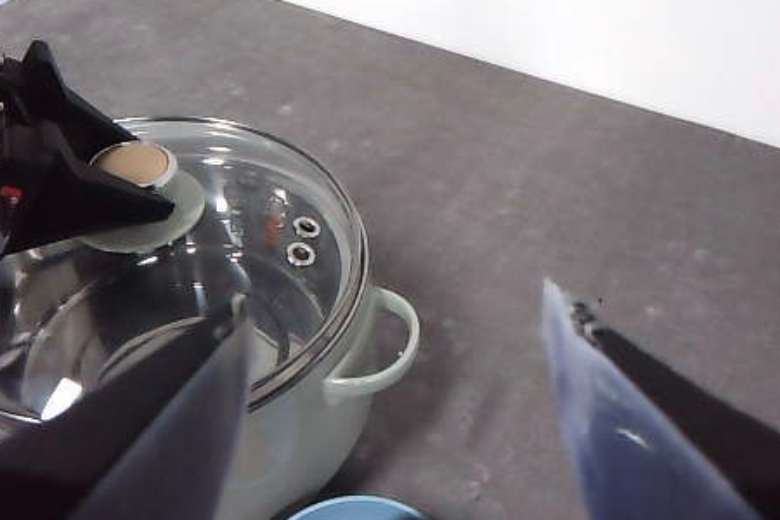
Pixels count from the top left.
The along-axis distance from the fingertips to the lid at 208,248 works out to 14.2in.
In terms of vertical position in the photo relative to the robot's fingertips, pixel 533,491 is further down.
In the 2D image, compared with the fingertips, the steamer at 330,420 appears lower.
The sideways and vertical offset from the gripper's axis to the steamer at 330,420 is 1.5in left and 8.2in down.
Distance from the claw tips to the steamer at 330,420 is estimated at 12.3in.
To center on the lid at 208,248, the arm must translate left.
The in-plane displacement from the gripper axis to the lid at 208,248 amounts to 5.2in left and 6.7in down.
